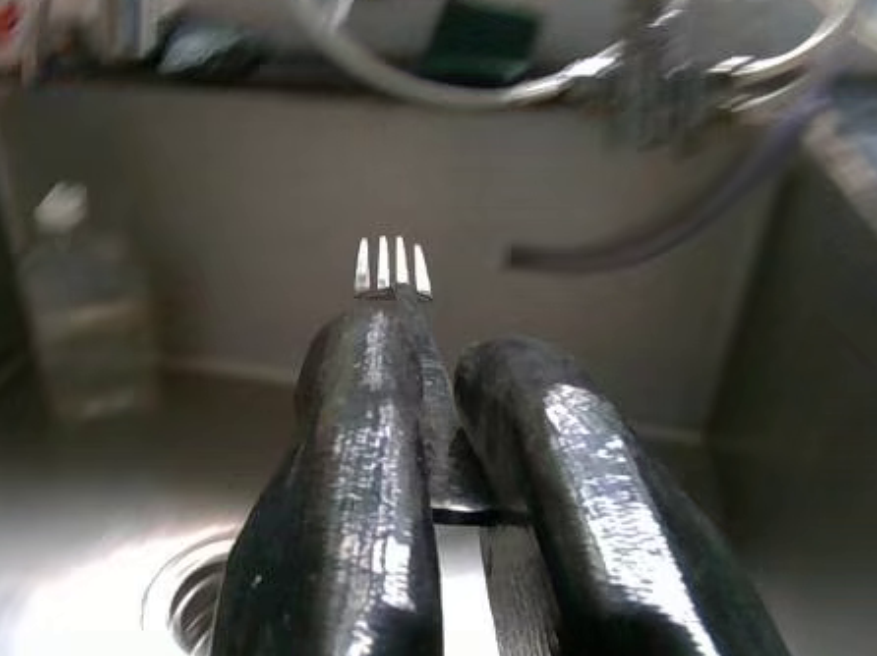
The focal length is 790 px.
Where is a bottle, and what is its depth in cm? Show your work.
Pixel: (83, 283)
Edges: (67, 184), (107, 414)
Size in pixels = √((107 - 67)² + (414 - 184)²) = 233 px
True size ≈ 16.5 cm
Depth = focal length · true size / size in pixels = 790 · 16.5 / 233 = 55.9 cm
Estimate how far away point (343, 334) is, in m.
0.086
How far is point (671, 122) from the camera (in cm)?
32.4
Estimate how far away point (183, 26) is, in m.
0.512
